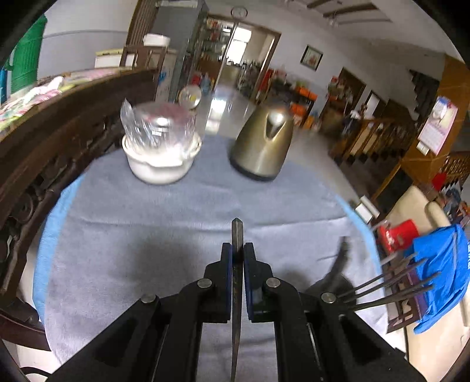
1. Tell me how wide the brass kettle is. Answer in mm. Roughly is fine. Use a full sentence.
The breadth of the brass kettle is about 131 millimetres.
